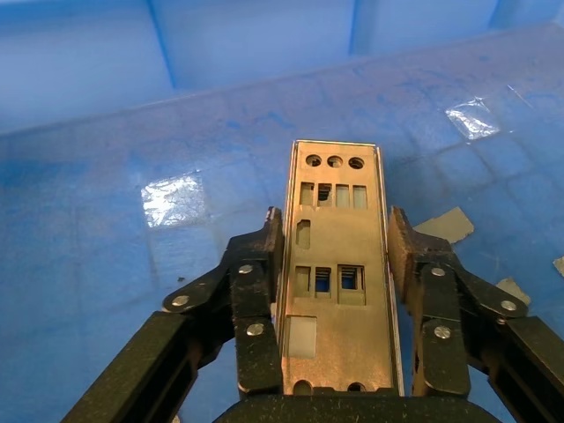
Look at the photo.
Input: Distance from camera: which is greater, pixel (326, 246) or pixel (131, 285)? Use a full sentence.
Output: Given pixel (326, 246) and pixel (131, 285), the farther one from the lens is pixel (131, 285).
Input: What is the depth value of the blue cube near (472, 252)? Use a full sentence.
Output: This photo doesn't show any blue cube.
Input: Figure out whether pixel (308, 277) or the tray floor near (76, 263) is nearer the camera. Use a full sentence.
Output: Between the tray floor near (76, 263) and pixel (308, 277), the one that comes first in depth is pixel (308, 277).
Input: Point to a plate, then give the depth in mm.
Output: (337, 263), 163 mm
